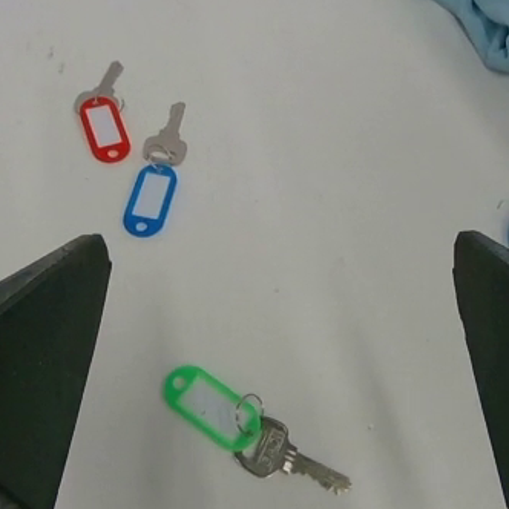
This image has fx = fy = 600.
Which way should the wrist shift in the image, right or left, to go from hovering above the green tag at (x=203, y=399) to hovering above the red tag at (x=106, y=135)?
left

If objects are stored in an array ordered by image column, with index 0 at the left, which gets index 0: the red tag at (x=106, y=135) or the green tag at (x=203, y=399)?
the red tag

